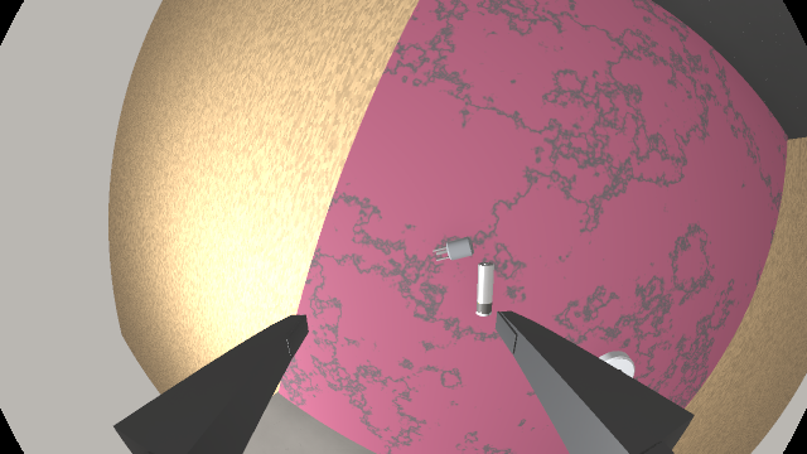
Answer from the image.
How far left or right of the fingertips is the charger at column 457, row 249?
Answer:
70 millimetres right
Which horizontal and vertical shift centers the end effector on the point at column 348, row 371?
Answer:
93 millimetres left, 250 millimetres down
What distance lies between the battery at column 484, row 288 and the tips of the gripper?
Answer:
236 millimetres
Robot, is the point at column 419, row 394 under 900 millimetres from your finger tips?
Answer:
yes
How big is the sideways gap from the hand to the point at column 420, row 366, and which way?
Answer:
31 millimetres right
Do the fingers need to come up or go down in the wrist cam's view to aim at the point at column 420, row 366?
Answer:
down
